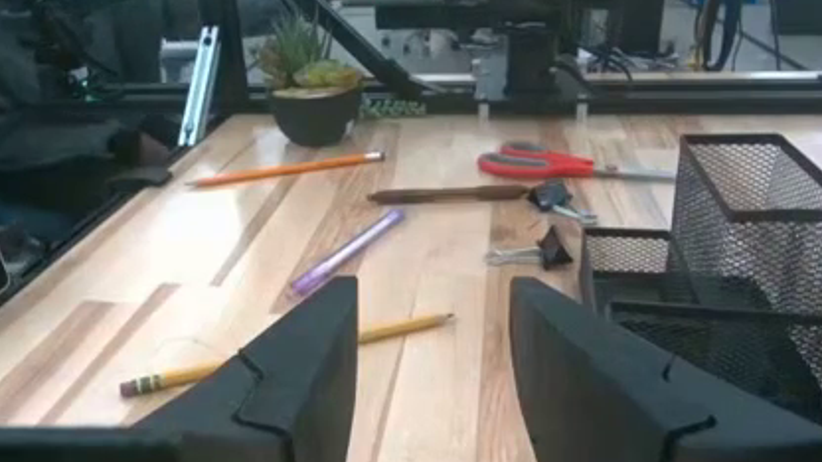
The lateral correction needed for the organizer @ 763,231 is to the right.
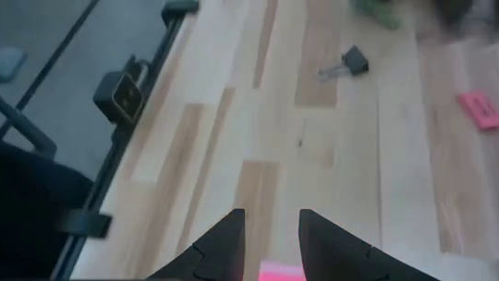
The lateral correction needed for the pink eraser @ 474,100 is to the right.
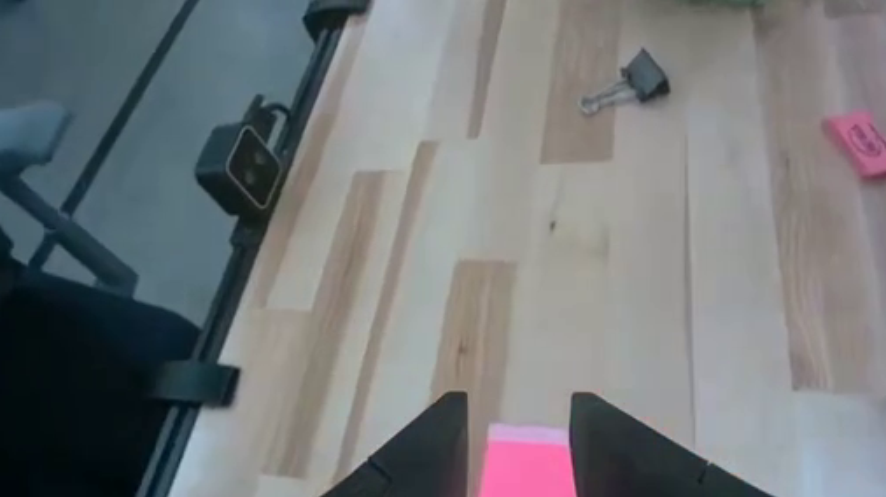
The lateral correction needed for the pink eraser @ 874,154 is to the right.
